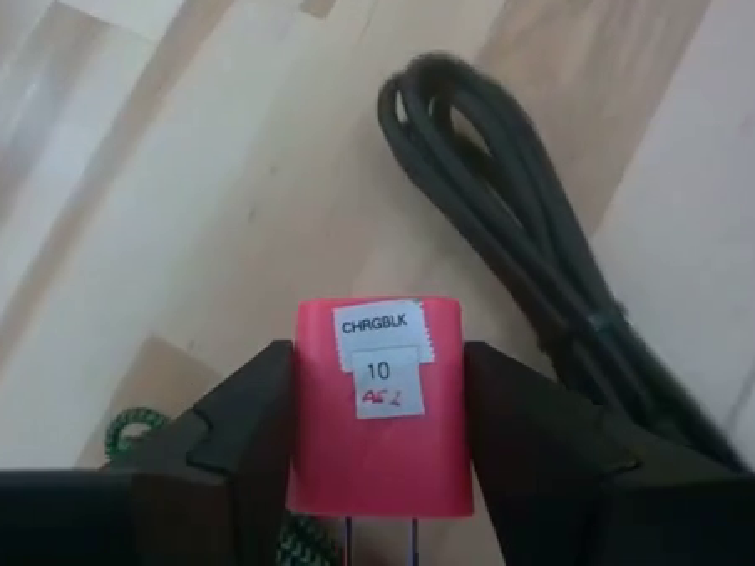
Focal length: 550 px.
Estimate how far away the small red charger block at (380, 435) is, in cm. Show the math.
Real span ≈ 3.6 cm
Opposite edges: (380, 298), (380, 516)
Apparent span = 516 - 298 = 218 px
Distance = focal length * real span / apparent span = 550 * 3.6 / 218 = 9.1 cm
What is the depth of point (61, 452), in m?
0.146
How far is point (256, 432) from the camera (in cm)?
7.0
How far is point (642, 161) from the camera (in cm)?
13.3
